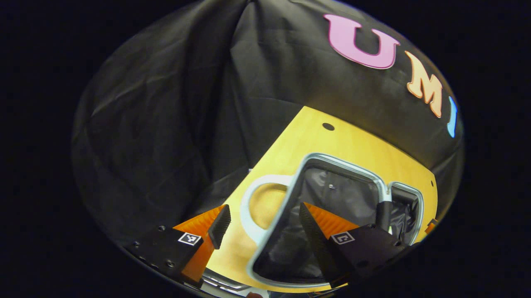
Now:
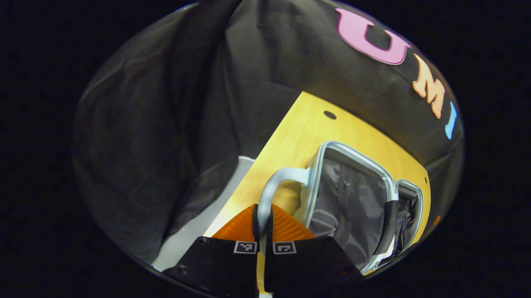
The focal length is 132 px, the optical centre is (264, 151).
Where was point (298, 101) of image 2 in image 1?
[299, 115]
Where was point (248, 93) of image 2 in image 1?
[255, 109]
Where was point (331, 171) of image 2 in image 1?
[317, 177]
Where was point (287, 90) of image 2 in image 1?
[291, 105]
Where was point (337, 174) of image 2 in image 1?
[323, 179]
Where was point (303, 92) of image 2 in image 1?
[304, 107]
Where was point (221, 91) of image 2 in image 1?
[231, 107]
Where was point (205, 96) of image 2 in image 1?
[217, 112]
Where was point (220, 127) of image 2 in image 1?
[232, 140]
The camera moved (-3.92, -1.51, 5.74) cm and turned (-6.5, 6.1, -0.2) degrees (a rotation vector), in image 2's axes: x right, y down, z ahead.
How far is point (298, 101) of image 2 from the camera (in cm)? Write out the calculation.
Match in image 1: (299, 115)
Lens distortion: too large to triangulate
Estimated depth ≈ 45.8 cm
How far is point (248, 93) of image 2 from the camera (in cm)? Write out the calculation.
Match in image 1: (255, 109)
Lens distortion: too large to triangulate
Estimated depth ≈ 59.8 cm
